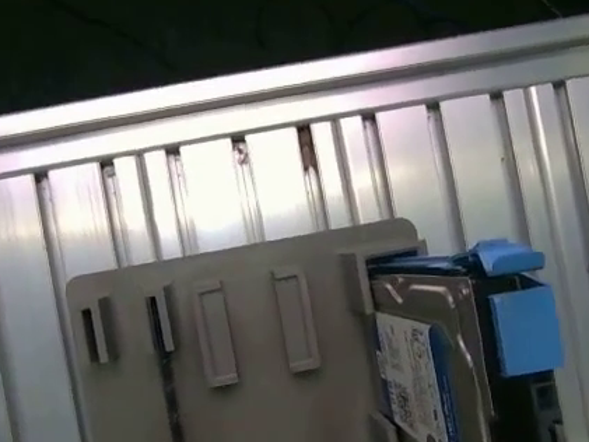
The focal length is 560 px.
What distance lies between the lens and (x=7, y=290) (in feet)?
1.020

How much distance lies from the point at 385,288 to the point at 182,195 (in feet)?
0.441

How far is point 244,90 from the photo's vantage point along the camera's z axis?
1.101ft

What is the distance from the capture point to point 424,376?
0.235 m

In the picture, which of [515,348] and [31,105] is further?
[31,105]

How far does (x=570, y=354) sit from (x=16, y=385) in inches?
13.08

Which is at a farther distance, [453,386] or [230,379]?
[230,379]

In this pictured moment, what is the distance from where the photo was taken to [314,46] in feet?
3.993

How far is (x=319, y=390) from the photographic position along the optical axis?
317 mm

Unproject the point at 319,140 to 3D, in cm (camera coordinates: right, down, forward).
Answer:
(1.4, -4.8, 34.0)

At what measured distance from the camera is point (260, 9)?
1.207 m

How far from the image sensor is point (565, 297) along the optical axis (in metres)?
0.351

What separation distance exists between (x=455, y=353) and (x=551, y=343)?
33mm

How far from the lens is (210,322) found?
0.307 meters

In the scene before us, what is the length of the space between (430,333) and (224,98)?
0.619 ft

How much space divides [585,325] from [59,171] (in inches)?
12.99

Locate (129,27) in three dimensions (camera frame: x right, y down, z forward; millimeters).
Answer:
(-351, -410, 1174)

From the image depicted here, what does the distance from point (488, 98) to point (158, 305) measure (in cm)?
23.3

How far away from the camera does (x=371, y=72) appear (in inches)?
13.62

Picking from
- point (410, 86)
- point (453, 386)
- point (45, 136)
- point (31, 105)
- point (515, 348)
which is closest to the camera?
point (515, 348)

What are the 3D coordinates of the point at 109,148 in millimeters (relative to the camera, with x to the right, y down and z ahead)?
(-110, -43, 325)

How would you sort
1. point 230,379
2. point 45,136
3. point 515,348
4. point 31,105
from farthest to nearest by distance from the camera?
point 31,105 → point 45,136 → point 230,379 → point 515,348

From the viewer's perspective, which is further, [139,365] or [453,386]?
[139,365]
